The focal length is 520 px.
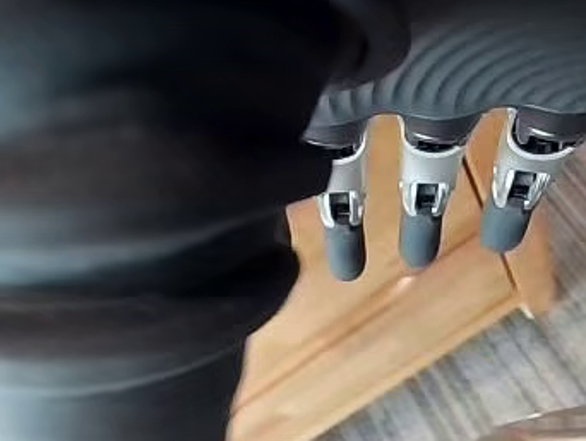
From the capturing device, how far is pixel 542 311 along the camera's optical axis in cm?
53.8

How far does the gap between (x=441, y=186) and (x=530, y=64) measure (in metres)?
0.076

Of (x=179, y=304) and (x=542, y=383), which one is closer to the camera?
(x=179, y=304)

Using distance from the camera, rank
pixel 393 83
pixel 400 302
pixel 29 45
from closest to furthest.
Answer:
pixel 29 45 < pixel 393 83 < pixel 400 302

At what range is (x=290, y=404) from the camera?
476 millimetres

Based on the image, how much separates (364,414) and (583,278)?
0.308m

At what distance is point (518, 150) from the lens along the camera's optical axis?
131 mm

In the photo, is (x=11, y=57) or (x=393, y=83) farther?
(x=393, y=83)

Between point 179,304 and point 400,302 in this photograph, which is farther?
point 400,302

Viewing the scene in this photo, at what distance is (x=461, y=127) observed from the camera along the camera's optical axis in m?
0.129

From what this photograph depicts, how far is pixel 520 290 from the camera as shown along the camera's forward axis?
1.599ft

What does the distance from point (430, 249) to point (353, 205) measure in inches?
1.74

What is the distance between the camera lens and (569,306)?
0.529 m

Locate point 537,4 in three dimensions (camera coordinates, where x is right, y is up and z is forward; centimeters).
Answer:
(3.2, 2.8, 6.8)

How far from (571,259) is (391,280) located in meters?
0.289

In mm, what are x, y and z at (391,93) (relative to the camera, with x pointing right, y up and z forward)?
(16, 20, 85)

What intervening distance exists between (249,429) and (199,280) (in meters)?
0.487

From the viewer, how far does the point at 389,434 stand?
596 millimetres

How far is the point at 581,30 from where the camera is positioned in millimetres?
74

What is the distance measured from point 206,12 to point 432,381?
23.68 inches

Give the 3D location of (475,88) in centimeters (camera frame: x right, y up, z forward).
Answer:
(3.0, 2.2, 8.6)

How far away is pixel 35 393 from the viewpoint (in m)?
0.056

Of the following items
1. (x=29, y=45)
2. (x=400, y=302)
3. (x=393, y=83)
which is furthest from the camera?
(x=400, y=302)
